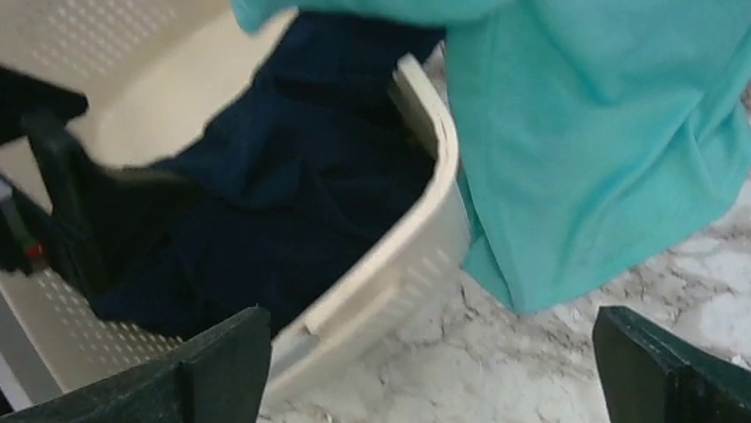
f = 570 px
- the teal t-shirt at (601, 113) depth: 17in
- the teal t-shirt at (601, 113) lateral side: right
